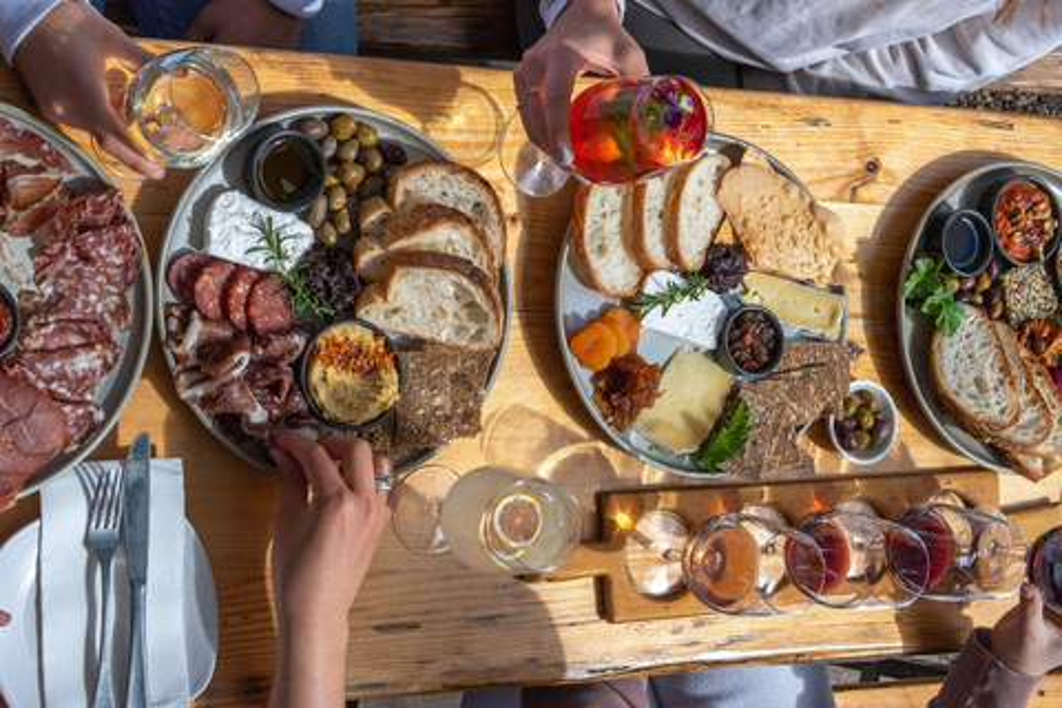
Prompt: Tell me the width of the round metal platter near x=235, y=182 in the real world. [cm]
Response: 29.0 centimeters

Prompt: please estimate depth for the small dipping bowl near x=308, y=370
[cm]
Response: 91.1 centimeters

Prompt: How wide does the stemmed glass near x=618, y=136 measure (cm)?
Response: 7.7 centimeters

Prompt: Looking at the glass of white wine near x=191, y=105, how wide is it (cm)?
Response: 8.2 centimeters

